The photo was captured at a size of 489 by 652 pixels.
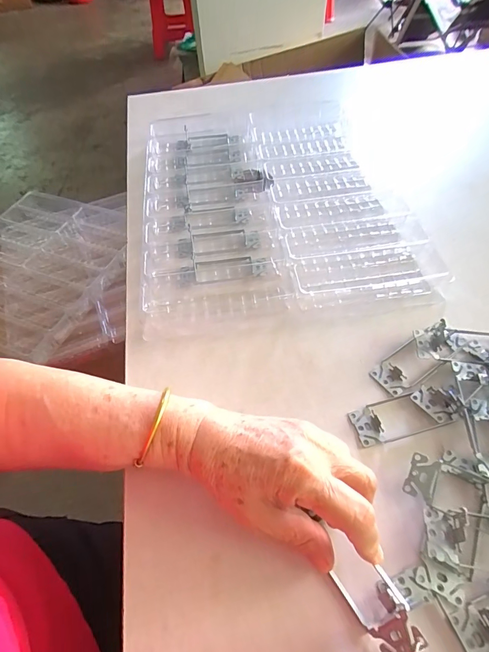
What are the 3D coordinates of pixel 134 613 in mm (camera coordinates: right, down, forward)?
(-78, 204, 256)

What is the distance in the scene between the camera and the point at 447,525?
270 mm

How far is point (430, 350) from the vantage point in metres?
0.354

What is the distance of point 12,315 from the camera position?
69.8 cm

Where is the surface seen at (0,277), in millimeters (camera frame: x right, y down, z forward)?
(-502, -101, 740)

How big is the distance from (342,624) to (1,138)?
2806mm

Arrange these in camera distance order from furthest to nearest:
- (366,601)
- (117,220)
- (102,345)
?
(117,220) → (102,345) → (366,601)

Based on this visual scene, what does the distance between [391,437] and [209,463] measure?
0.164 m

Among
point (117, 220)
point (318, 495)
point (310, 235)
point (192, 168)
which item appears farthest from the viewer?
point (117, 220)

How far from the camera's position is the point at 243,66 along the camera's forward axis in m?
1.353

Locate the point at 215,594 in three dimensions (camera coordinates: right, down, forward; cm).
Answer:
(-2.1, 19.4, 26.0)

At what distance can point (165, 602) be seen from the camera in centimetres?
25.9

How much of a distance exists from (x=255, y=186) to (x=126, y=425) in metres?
0.404

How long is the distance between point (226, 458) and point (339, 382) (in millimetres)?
151

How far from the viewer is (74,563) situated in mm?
365

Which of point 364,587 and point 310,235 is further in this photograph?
point 310,235

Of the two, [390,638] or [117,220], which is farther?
[117,220]

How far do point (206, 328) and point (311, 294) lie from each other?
0.405ft

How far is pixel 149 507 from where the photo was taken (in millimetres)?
290

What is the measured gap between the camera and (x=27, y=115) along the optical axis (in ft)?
7.249

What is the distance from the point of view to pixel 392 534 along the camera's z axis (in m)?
0.275

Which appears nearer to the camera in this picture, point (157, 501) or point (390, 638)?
point (390, 638)

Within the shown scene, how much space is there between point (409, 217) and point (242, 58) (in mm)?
1243
